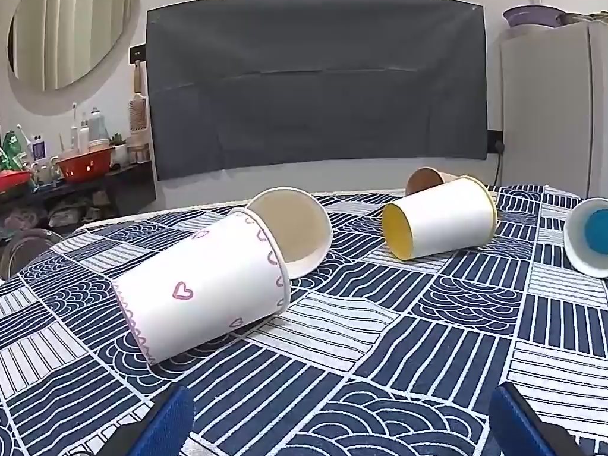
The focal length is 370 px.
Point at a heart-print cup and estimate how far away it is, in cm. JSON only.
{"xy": [186, 296], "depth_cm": 17.6}
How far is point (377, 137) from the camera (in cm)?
113.5
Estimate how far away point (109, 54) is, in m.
0.876
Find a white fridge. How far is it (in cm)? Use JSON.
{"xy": [589, 98], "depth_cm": 72.8}
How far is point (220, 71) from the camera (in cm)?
97.7
